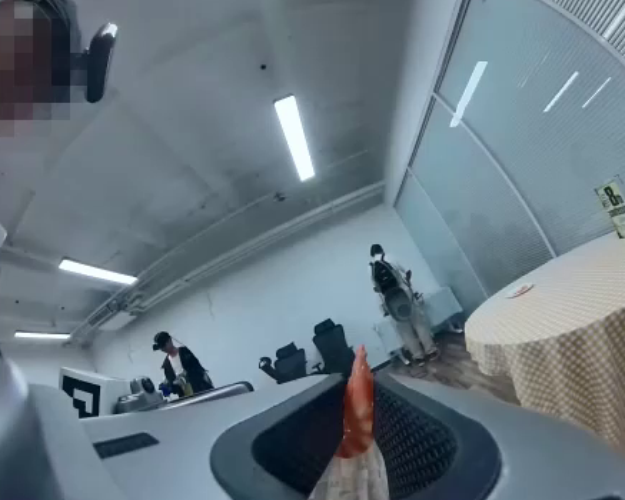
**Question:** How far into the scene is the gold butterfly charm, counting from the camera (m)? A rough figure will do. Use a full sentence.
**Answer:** I can't see the gold butterfly charm here.

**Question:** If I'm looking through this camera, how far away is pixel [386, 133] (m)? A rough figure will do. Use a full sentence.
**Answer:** Measured from the camera, pixel [386, 133] is 2.6 metres away.

